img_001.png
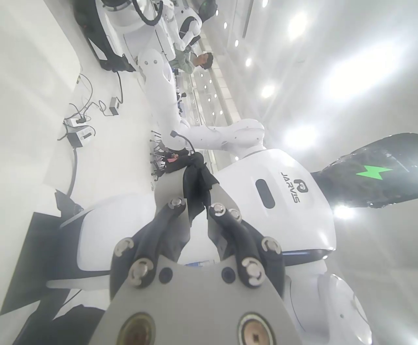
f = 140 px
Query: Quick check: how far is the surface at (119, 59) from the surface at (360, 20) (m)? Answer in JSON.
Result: {"answer_m": 4.16}
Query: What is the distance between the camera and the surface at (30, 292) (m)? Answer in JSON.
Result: {"answer_m": 0.50}
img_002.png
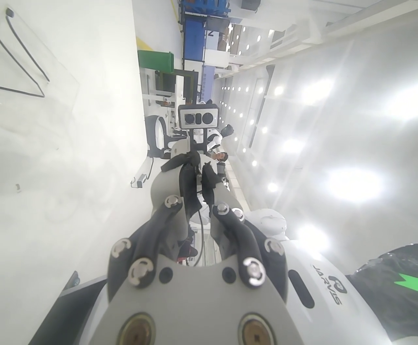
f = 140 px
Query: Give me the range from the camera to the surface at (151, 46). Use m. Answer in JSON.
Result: {"answer_m": 2.47}
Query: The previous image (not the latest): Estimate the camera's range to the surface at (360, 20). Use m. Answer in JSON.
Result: {"answer_m": 2.60}
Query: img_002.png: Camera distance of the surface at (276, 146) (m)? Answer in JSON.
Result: {"answer_m": 5.11}
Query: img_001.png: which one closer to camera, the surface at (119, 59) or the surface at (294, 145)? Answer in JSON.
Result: {"answer": "surface at (119, 59)"}
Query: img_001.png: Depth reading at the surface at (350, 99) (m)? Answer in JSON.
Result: {"answer_m": 3.08}
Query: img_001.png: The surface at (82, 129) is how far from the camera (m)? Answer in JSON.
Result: {"answer_m": 1.34}
